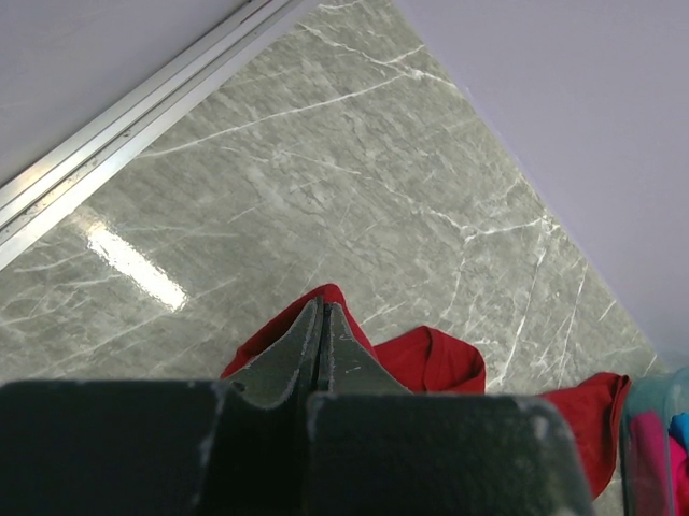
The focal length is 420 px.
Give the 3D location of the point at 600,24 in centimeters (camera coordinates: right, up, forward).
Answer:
(26.5, 24.4, 42.9)

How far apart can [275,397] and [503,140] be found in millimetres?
601

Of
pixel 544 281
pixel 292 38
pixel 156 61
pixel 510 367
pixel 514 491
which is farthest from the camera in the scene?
pixel 544 281

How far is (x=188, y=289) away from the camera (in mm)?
361

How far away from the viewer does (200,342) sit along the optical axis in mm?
361

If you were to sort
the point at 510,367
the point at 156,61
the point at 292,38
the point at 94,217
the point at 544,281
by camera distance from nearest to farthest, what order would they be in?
the point at 94,217, the point at 156,61, the point at 292,38, the point at 510,367, the point at 544,281

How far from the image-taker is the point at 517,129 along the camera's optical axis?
22.33 inches

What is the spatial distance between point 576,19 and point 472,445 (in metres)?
0.540

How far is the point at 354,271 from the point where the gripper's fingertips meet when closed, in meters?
0.297

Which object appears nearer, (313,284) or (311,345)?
(311,345)

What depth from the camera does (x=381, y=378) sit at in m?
0.081

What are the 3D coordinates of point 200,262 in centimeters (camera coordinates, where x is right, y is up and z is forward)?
(-12.5, -0.2, 36.9)

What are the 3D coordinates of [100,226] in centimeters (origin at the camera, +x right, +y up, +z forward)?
(-19.3, 2.8, 33.3)

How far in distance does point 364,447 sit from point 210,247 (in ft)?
1.197

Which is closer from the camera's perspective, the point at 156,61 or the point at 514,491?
the point at 514,491

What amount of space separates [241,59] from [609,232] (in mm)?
549

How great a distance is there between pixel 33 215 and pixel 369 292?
0.996 ft

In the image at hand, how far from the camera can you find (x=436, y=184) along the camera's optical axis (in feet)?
1.702

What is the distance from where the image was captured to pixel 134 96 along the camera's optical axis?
363mm

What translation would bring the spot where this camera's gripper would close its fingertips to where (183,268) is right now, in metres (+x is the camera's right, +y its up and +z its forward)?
(-0.131, 0.011, 0.212)

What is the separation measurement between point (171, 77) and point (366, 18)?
24.9cm

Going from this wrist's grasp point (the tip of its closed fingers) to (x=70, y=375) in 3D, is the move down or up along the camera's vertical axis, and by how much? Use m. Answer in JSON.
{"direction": "down", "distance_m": 0.068}

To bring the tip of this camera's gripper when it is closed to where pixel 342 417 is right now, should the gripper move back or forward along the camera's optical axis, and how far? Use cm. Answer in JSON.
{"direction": "back", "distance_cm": 11.7}

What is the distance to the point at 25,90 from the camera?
25.4 cm

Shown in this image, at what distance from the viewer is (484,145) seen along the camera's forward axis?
573 mm

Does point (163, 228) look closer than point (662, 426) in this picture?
Yes

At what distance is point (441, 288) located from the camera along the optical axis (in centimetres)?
50.4
